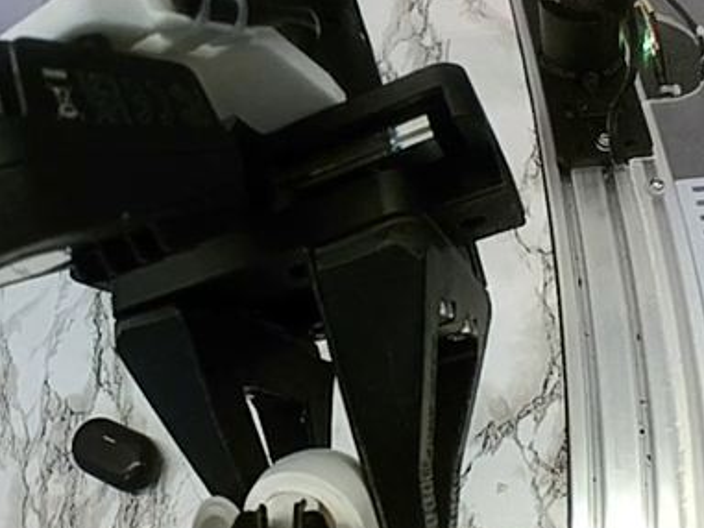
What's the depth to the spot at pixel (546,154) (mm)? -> 417 millimeters
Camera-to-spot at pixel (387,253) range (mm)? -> 106 millimeters
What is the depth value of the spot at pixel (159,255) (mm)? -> 125 millimeters
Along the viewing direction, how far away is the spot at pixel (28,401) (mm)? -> 419 millimeters
